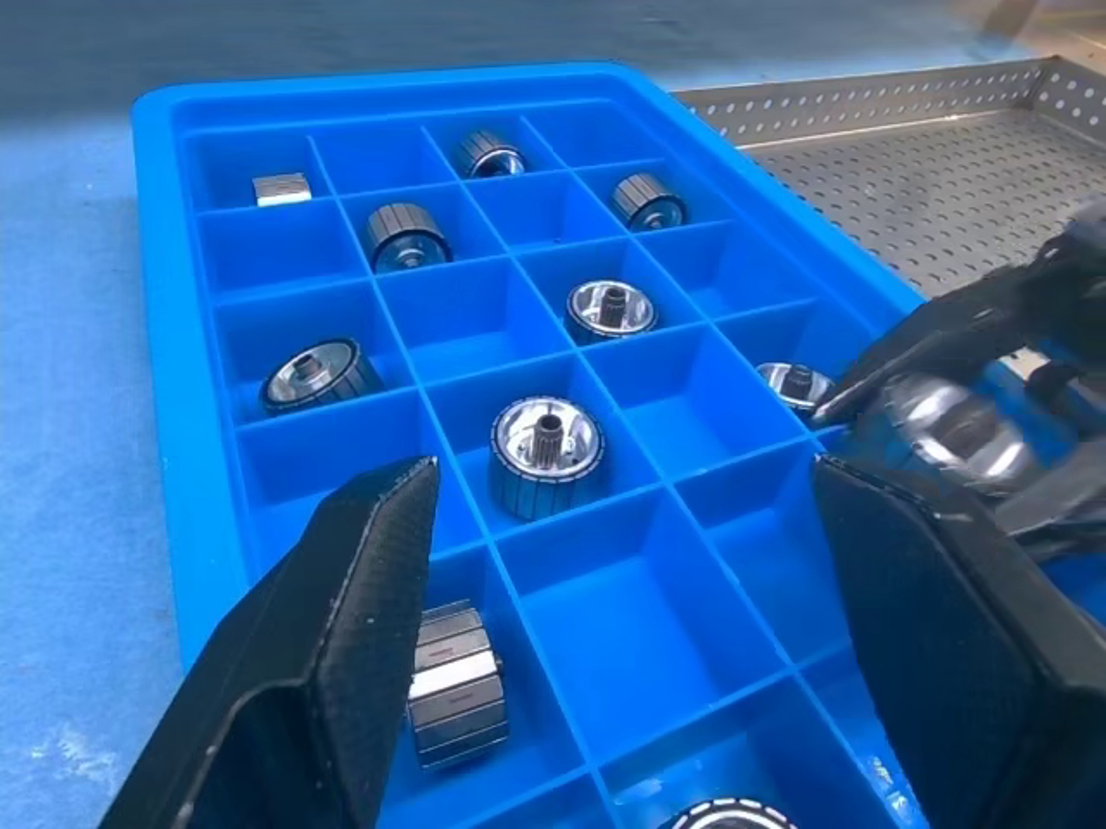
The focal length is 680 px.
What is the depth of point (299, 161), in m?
0.29
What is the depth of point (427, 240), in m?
0.26
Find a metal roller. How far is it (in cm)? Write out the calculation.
Position in the image: (405, 237)
Edge pixels: (368, 241), (438, 229)
Apparent size = √((438 − 368)² + (241 − 229)²) = 71 px
True size ≈ 2.6 cm
Depth = focal length × true size / apparent size = 680 × 2.6 / 71 = 24.9 cm
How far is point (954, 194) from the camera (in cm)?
42.0
